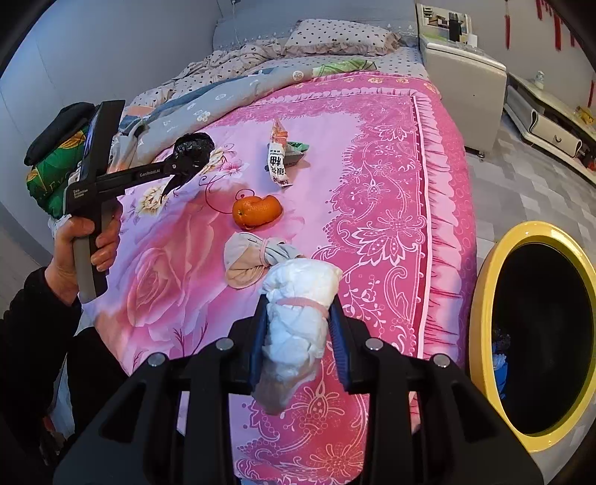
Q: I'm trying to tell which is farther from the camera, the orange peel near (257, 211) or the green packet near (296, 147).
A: My answer is the green packet.
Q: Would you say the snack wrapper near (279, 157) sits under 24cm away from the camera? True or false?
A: false
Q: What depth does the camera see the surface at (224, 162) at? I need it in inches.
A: Depth: 17.2in.
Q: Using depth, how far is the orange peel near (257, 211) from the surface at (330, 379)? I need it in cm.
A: They're about 20.8cm apart.
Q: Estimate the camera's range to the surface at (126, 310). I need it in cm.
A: About 25.5cm.
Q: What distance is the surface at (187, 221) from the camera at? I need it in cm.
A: Around 34.3cm.
